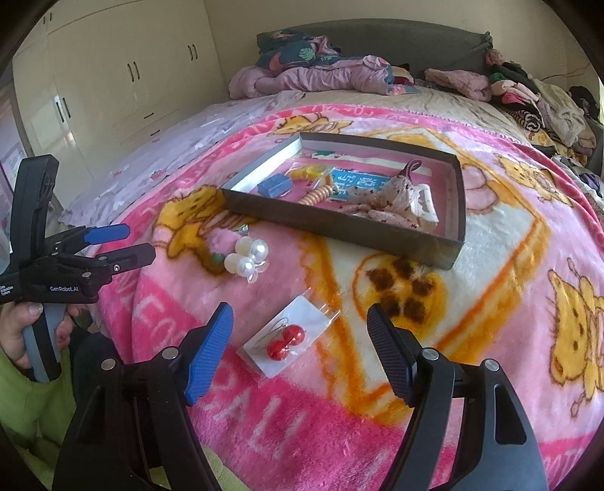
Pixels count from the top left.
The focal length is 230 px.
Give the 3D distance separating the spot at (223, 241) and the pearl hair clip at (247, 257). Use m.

around 0.035 metres

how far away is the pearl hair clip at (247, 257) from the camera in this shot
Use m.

around 0.227 metres

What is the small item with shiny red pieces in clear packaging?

It looks like a small accessory with round red pieces on a white card in a clear plastic bag.

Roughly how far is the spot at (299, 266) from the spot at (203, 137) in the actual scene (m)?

around 0.693 metres

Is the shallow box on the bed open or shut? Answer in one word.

Open

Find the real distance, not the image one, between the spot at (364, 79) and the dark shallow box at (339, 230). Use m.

around 1.178 metres

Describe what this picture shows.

A gripper's blue-tipped fingers reach over a bed with a pink cartoon blanket, where a shallow box of accessories and a few loose trinkets lie, while a hand holds a second gripper at the left.

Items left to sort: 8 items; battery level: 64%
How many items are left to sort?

There are 8 items left to sort.

